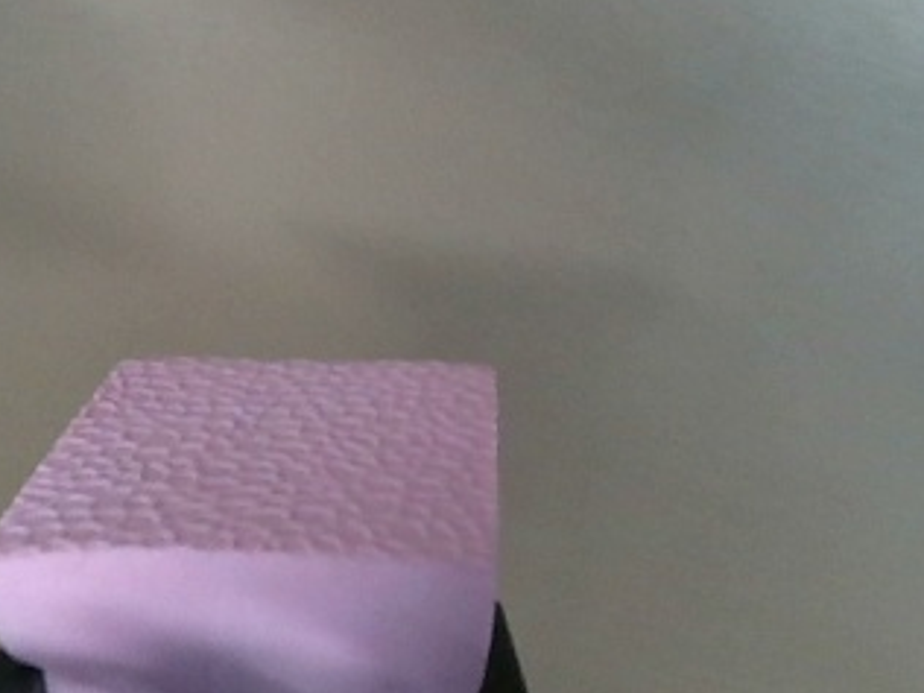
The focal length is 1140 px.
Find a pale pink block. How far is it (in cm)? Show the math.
Location: (241, 568)
Endpoints: (13, 654), (486, 654)
Size in the image = 486 − 13 = 473 px
Actual size ≈ 5.5 cm
Distance = focal length × actual size ÷ size in the image = 1140 × 5.5 ÷ 473 = 13.3 cm
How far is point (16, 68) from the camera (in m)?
0.284
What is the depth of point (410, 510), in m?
0.136
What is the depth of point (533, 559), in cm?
35.5
